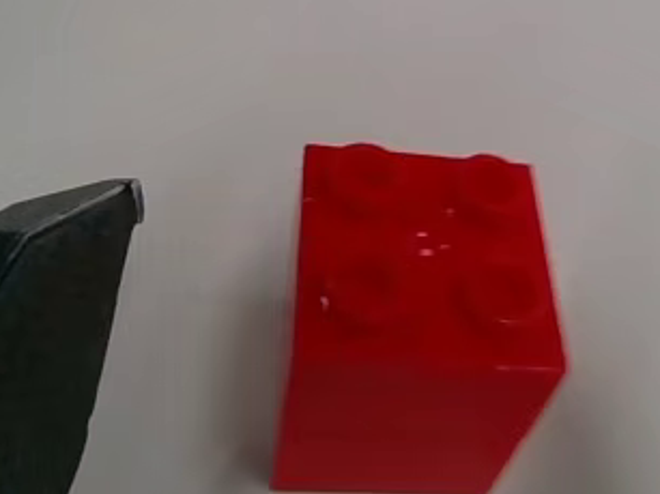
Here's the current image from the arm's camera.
(1) Can you estimate how long the red cube is?
a: 1 in
b: 3 in
c: 6 in
d: 2 in
Solution: d: 2 in
(2) Width of the red cube greater than 0.6 in?
a: Yes
b: No
Solution: a: Yes
(3) Tell me the distance between the camera and the red cube.
a: 6 in
b: 11 in
c: 4 in
Solution: c: 4 in
